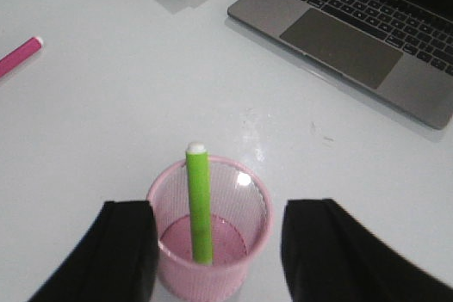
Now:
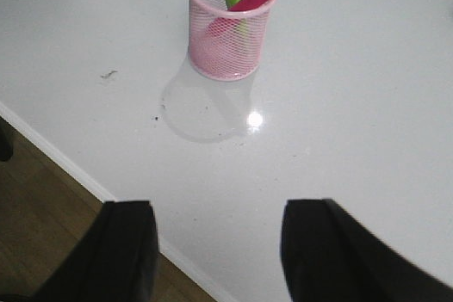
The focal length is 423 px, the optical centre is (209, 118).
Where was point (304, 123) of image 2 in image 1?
out of view
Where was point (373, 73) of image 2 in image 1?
hidden
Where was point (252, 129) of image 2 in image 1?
out of view
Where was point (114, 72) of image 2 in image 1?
hidden
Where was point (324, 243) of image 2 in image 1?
on the gripper
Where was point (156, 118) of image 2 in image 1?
out of view
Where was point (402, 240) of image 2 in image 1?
out of view
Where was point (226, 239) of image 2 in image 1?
out of view
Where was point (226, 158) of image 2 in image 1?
out of view
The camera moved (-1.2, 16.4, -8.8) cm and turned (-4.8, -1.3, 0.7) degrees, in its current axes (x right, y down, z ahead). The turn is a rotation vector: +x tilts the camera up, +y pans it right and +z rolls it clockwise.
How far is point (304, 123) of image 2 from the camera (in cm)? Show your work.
In image 1: out of view, so can't triangulate
Depth by eye ≈ 42.7 cm
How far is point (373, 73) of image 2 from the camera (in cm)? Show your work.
In image 1: hidden, so can't triangulate
Depth by eye ≈ 46.8 cm
